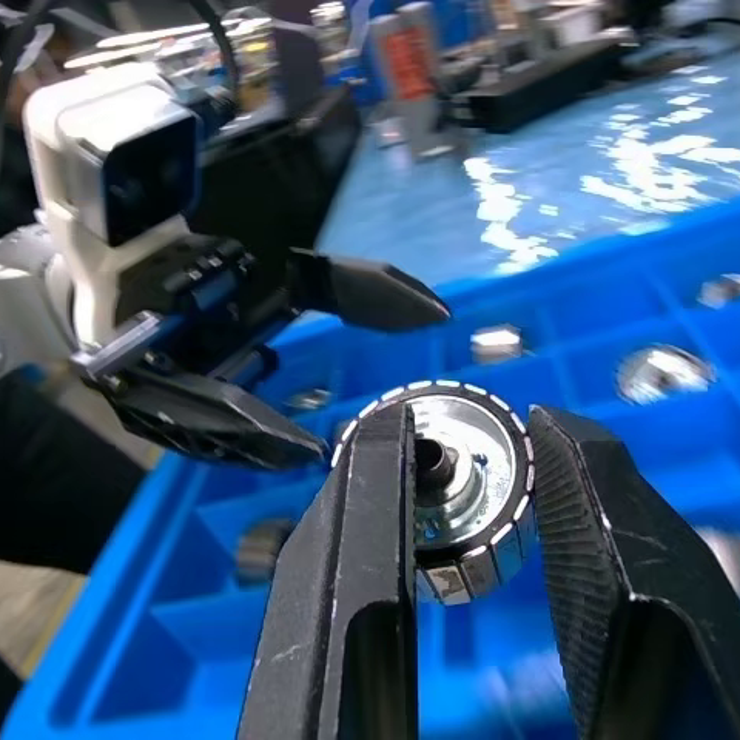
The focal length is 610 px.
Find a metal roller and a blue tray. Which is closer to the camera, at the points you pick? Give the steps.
Metal roller: at (475, 469), depth ≈ 9.9 cm
Blue tray: at (150, 659), depth ≈ 19.8 cm
Compare the depths: 9.9 < 19.8
Closer: metal roller
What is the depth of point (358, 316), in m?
0.218
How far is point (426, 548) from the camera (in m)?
0.094
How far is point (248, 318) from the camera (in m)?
0.219
